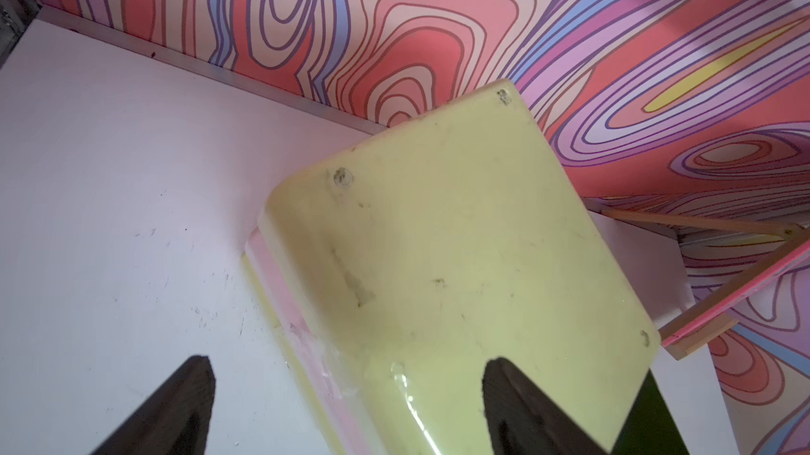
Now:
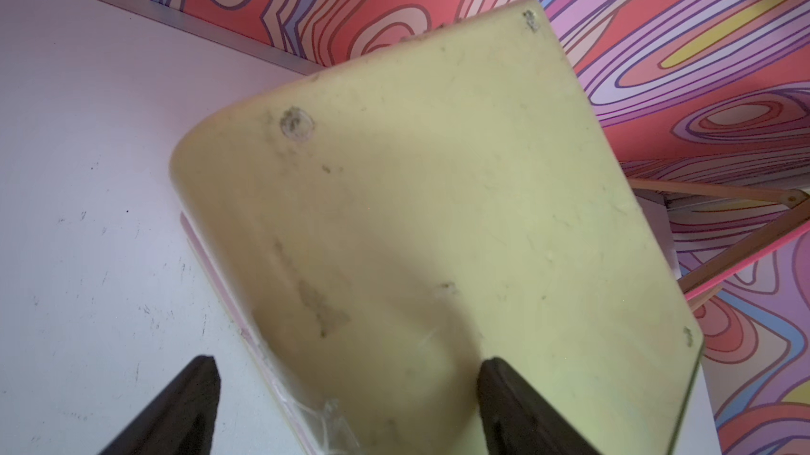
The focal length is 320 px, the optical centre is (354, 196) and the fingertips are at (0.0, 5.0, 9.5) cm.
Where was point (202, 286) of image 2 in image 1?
[242, 293]
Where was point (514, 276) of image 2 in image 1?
[489, 279]
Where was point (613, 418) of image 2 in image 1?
[575, 390]
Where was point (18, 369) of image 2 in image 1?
[99, 352]
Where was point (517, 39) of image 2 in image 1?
[493, 112]
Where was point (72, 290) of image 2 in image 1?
[142, 292]
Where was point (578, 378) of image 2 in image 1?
[541, 356]
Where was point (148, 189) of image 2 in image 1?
[203, 213]
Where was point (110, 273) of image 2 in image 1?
[171, 279]
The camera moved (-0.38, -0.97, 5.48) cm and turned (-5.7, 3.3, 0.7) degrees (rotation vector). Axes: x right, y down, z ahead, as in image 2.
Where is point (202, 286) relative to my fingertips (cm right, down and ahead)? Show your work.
Same point in image 1: (242, 293)
Lens distortion: small
With the camera's turn undone = (242, 293) rotated by (5.7, -3.3, -0.7) degrees = (225, 262)
Disparity in y = 262 - 286 = -24 px
Pixels from centre = 262 - 196 = 66 px
Depth = (focal length · move down - pixels from centre · move ahead) / disparity = (320 · (-0.97) - 66 · 5.48) / (-24) = (-310.4 - 361.68) / (-24) = -672.08 / (-24) = 28.0 cm
Right of the camera ≈ -13.3 cm
Down from the camera ≈ 7.3 cm
Offset = (right, down, depth) - fingertips = (-13.3, 7.3, 28.0) - (0.0, 5.0, 9.5) = (-13.3, 2.3, 18.5) cm
Between the fingers? no
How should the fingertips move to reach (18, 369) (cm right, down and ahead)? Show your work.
Same point in image 1: (99, 352)
Lens distortion: small
With the camera's turn undone = (99, 352) rotated by (5.7, -3.3, -0.7) degrees = (81, 324)
Disparity in x = 81 - 18 = 63 px
Pixels from centre = 81 - 354 = -273 px
Depth = (focal length · move right - pixels from centre · move ahead) / disparity = (320 · (-0.38) - (-273) · 5.48) / 63 = (-121.6 - (-1496.04)) / 63 = 1374.44 / 63 = 21.8 cm
Right of the camera ≈ -23.0 cm
Down from the camera ≈ 11.0 cm
Offset = (right, down, depth) - fingertips = (-23.0, 11.0, 21.8) - (0.0, 5.0, 9.5) = (-23.0, 6.0, 12.3) cm
Between the fingers? no
